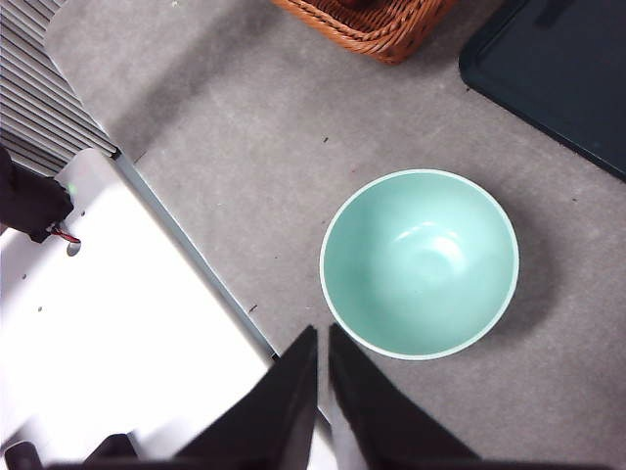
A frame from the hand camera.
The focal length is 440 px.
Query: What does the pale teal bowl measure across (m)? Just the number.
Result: 0.123
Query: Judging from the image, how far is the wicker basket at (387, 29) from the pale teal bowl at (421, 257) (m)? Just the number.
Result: 0.166
